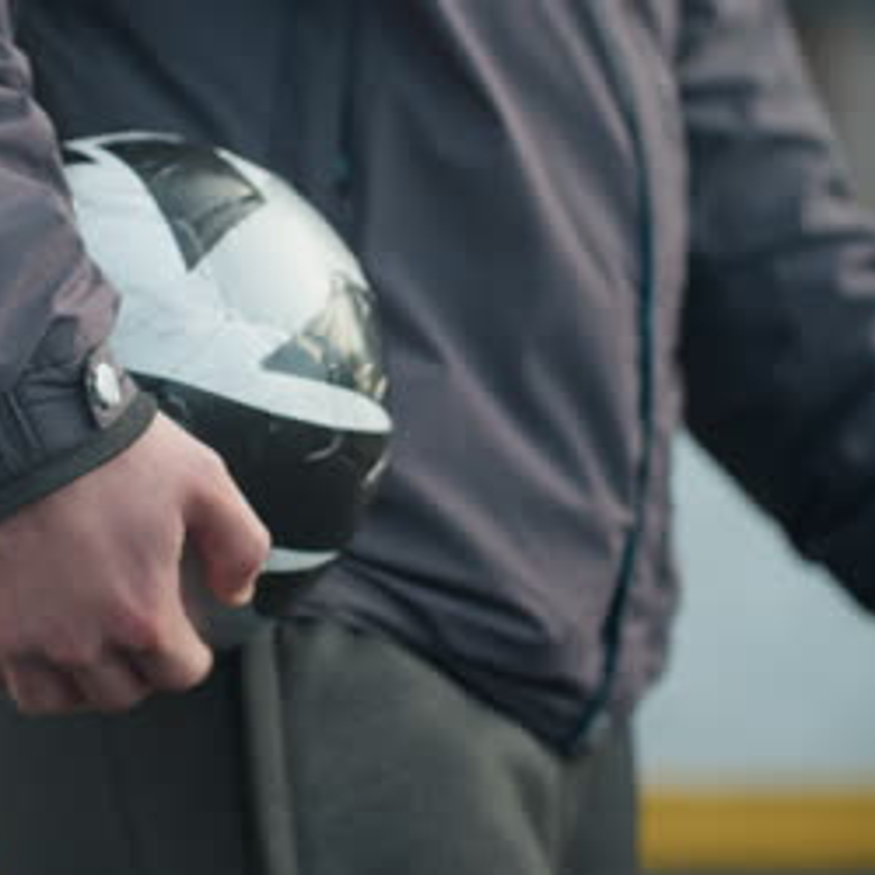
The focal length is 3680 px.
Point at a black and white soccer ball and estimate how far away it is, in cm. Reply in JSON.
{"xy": [243, 334], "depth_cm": 151.9}
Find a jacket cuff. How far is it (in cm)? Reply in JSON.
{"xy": [26, 446], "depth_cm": 137.1}
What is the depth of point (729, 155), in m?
1.88
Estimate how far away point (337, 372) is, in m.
1.52
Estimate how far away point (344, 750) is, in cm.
153.3
